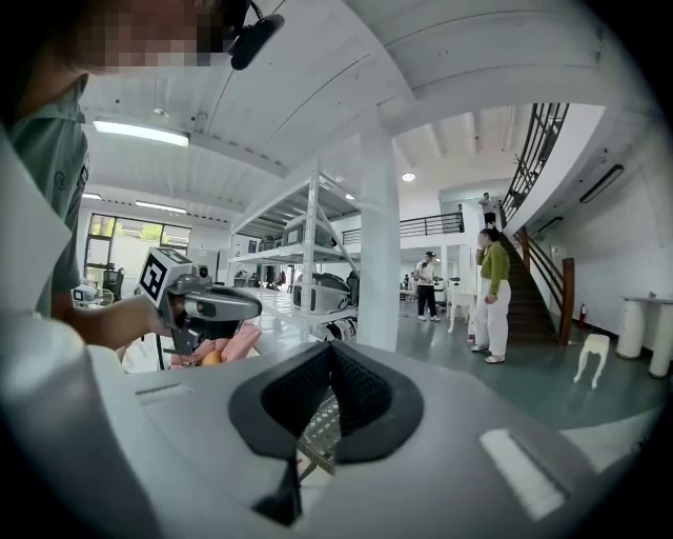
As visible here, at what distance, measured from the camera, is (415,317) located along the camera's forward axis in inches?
146.84

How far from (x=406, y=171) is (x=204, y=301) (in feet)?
21.55

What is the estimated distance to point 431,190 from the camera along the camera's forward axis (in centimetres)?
586.9

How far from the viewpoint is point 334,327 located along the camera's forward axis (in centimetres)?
181.6

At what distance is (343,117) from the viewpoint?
1.34 meters

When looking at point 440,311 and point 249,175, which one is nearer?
point 249,175

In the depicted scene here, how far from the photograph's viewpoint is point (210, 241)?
14.185ft

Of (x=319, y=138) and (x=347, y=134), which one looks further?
(x=319, y=138)

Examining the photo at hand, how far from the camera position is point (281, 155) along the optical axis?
1.93m

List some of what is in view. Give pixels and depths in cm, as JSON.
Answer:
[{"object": "white pillar", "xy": [379, 231], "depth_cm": 107.9}]

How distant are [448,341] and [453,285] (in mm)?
3243

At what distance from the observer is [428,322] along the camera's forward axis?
3.22 m

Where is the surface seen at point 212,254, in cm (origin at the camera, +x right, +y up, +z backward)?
(-392.9, 35.1, -436.3)

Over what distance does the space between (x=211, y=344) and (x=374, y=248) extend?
5.379 feet

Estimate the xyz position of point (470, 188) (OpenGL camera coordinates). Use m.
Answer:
(5.341, 3.018, -4.824)

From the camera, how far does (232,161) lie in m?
1.71

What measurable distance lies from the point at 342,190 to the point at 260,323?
184.6 centimetres

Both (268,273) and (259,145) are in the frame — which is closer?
(259,145)
